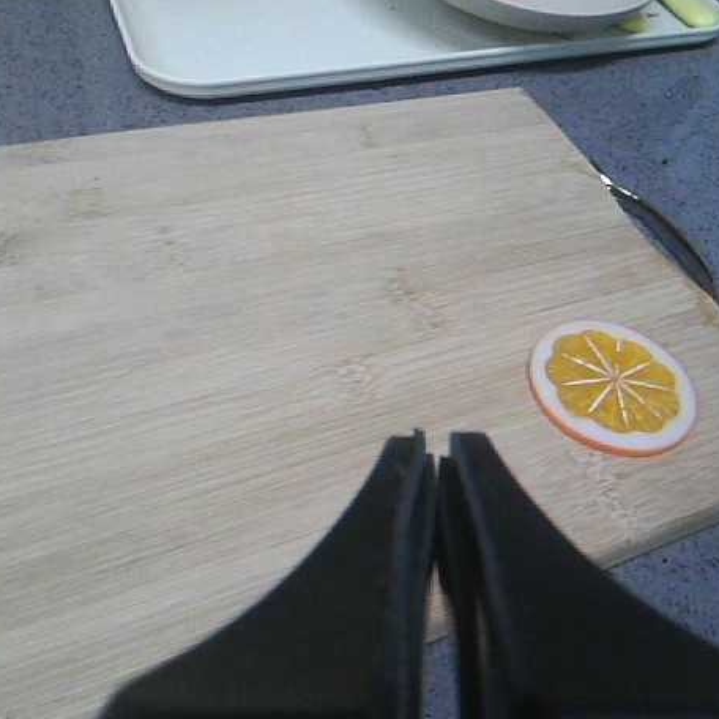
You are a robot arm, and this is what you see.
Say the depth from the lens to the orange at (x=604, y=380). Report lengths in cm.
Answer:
Around 26.9 centimetres.
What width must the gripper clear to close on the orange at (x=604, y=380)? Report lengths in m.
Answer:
Maybe 0.058 metres.
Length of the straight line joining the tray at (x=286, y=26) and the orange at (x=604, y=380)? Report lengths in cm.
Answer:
Best guess: 29.3 centimetres.
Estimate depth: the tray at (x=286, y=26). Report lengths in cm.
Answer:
It's about 44.4 centimetres away.
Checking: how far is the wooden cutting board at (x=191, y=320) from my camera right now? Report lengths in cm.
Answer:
26.8 centimetres from the camera.
